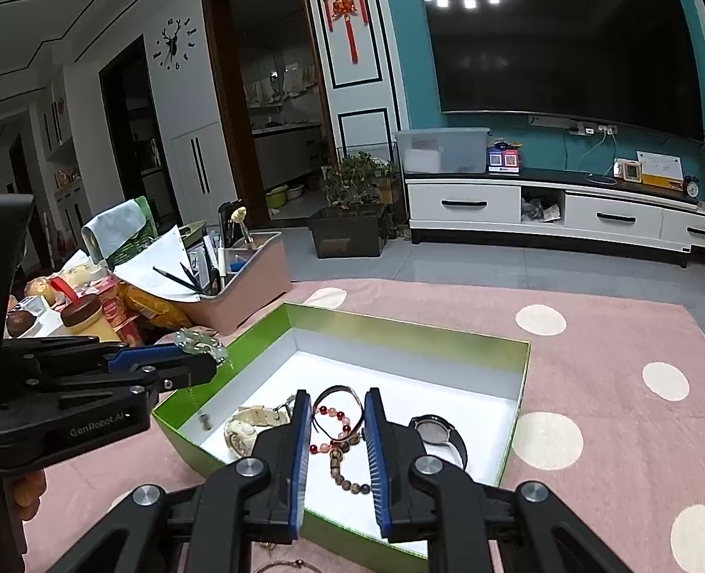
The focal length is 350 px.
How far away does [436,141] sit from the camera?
1608mm

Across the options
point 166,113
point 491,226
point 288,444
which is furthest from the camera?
point 166,113

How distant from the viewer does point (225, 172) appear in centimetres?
258.7

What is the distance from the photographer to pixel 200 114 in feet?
7.857

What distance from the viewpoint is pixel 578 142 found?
1552mm

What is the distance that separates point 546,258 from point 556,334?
1405 mm

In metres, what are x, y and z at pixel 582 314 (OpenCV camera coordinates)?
(0.326, 0.033, 0.414)

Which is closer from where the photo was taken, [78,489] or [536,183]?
[78,489]

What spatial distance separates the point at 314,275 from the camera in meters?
1.788

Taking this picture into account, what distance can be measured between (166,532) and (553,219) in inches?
76.07

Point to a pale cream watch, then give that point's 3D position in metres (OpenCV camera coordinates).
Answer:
(246, 428), at (-0.091, 0.121, 0.273)

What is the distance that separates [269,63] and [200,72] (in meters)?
1.719

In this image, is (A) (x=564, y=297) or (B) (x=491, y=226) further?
(B) (x=491, y=226)

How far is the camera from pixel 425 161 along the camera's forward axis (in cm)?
170.4

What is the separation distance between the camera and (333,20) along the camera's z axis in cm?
171.5

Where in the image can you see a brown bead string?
(336, 471)

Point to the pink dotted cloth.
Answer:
(629, 453)

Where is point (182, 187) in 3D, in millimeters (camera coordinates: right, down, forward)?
(-1544, -928, 2841)

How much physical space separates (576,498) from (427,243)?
5.877ft

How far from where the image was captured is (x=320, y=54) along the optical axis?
1.866m
